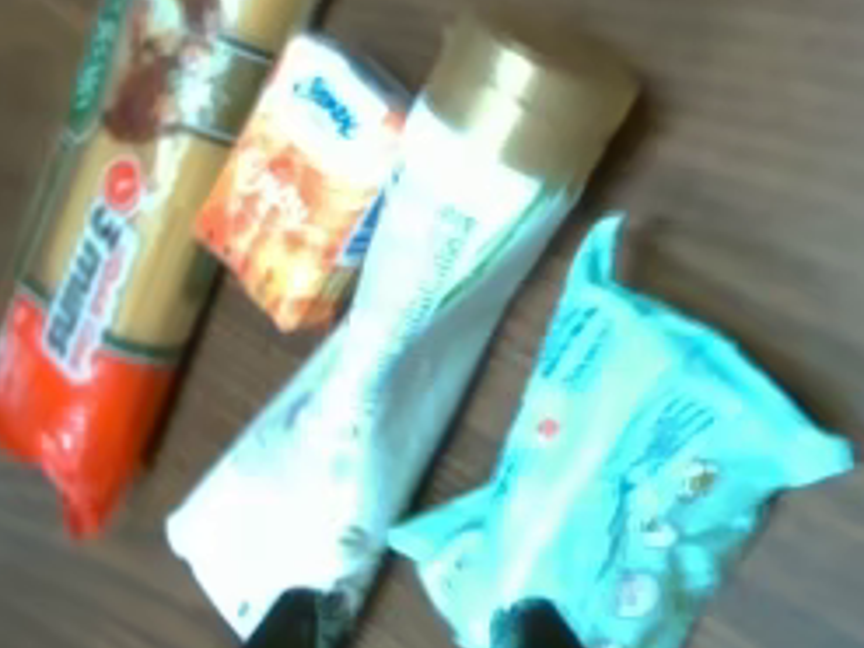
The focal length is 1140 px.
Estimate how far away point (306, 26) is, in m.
0.360
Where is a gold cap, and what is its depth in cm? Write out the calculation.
Position in the image: (529, 85)
Edge pixels: (442, 48), (611, 132)
Span in pixels = √((611 − 442)² + (132 − 48)²) = 189 px
Actual span ≈ 4.6 cm
Depth = focal length × actual span ÷ span in pixels = 1140 × 4.6 ÷ 189 = 27.7 cm
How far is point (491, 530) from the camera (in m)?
0.285
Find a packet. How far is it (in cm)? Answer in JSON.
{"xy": [655, 446], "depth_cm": 25.9}
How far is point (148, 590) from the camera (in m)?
0.397
